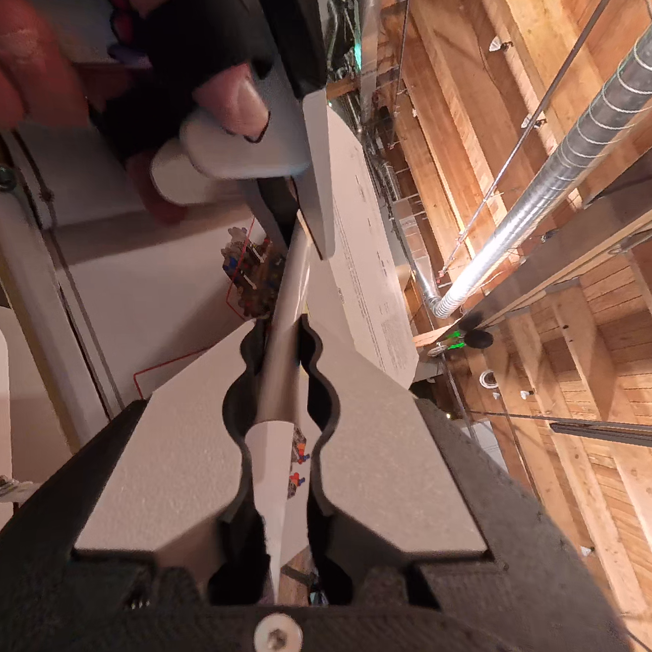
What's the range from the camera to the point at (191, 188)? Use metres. 0.18 metres
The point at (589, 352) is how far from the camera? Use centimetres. 428 centimetres
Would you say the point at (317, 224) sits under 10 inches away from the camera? yep
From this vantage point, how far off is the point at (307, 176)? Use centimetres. 17 centimetres
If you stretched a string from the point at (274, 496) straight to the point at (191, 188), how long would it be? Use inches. 5 inches
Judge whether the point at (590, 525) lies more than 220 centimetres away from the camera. yep
